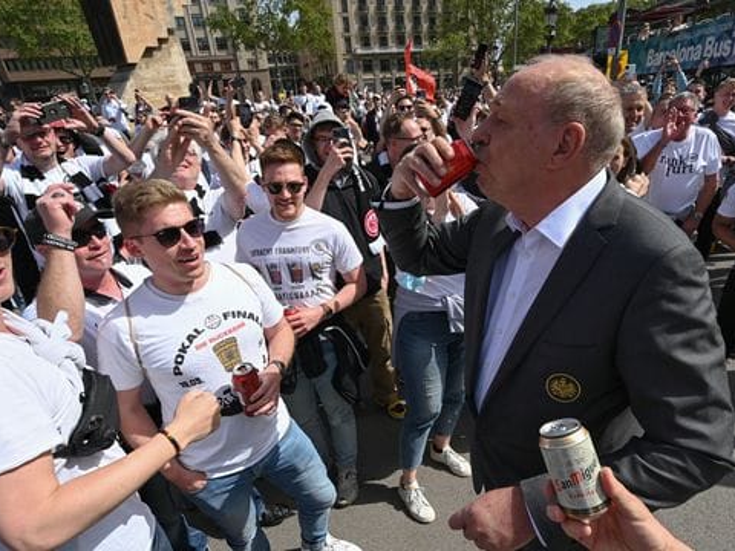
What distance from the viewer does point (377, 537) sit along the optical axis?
2961 millimetres

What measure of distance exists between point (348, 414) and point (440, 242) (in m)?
1.53

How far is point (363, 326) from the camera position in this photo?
12.5 ft

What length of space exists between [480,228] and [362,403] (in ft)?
9.14

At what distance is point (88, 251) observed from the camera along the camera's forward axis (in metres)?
2.34

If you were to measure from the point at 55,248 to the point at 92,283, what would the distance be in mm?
367

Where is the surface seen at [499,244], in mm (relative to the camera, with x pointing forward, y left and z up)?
(1732, -495, 118)

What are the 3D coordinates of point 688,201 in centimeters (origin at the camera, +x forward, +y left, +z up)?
(493, -341, 79)

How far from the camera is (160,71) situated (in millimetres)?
17811

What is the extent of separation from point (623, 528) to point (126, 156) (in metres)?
4.64

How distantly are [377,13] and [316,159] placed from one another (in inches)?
3270

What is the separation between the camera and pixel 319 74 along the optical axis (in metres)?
74.4

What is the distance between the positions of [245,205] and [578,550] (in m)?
2.95

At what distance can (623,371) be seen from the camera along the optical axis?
1.34 m

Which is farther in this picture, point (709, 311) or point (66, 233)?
point (66, 233)

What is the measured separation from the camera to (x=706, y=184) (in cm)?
493

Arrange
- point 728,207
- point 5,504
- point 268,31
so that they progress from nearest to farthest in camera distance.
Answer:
point 5,504 → point 728,207 → point 268,31

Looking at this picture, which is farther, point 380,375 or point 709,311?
point 380,375

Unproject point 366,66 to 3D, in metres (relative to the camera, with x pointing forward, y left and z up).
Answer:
(77.99, 0.13, 35.19)

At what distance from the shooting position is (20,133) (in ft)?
12.6

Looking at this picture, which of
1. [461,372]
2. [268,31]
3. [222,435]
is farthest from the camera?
[268,31]

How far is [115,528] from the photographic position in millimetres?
1627

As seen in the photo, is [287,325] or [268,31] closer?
[287,325]
